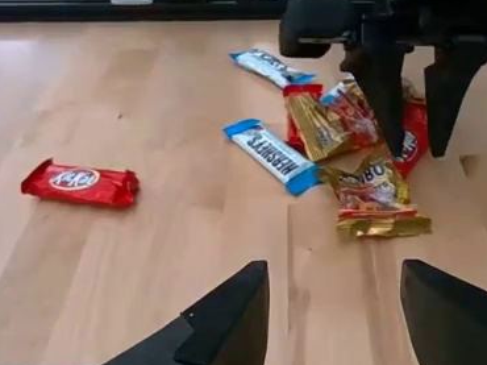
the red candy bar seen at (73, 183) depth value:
31.3 centimetres
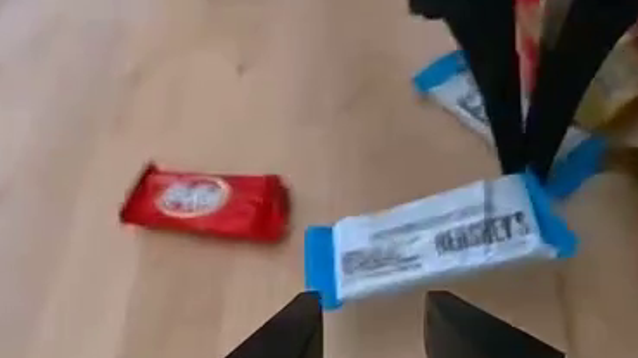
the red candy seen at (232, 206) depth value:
25.9 centimetres
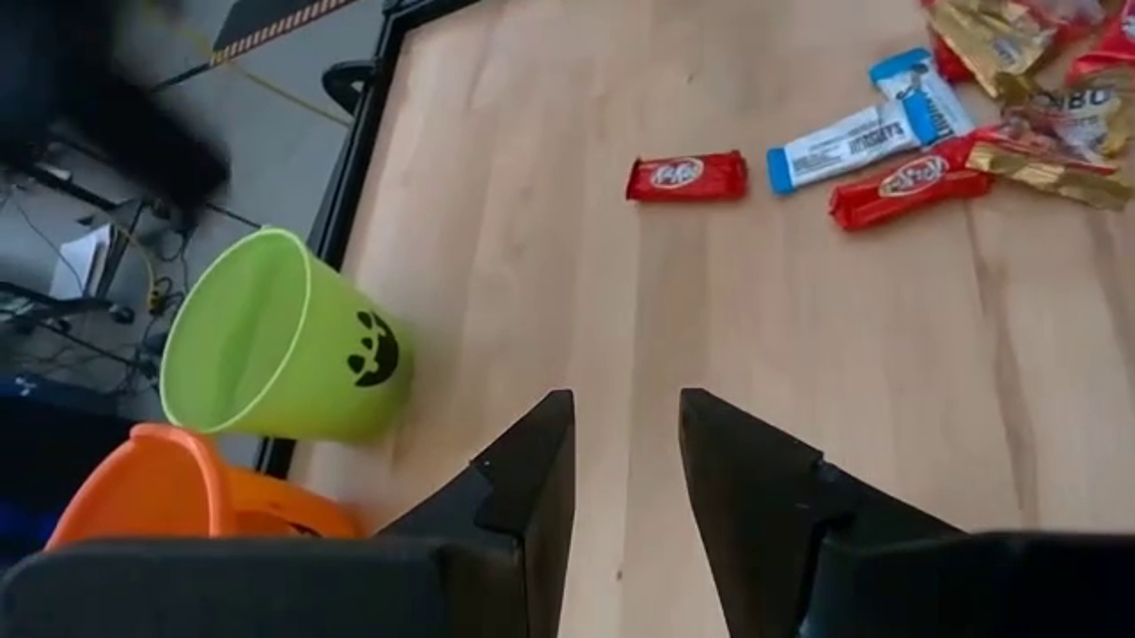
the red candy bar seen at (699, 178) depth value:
37.8 centimetres
